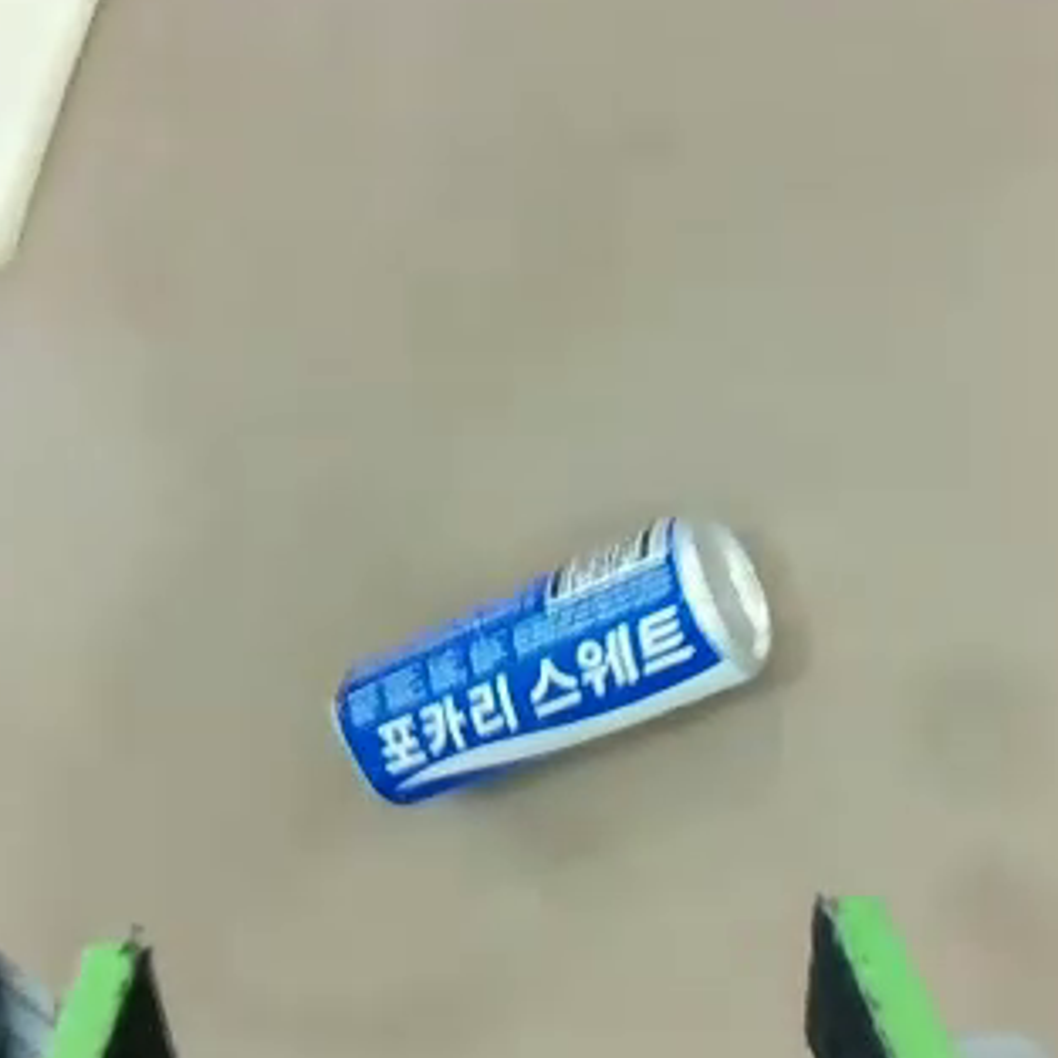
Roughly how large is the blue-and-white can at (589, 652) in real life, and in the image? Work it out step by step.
True size ≈ 13.9 cm
Opposite edges: (355, 759), (755, 577)
Size in pixels = √((755 - 355)² + (759 - 577)²) = 439 px
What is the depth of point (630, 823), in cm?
38.0
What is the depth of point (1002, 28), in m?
0.34
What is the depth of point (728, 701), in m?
0.37
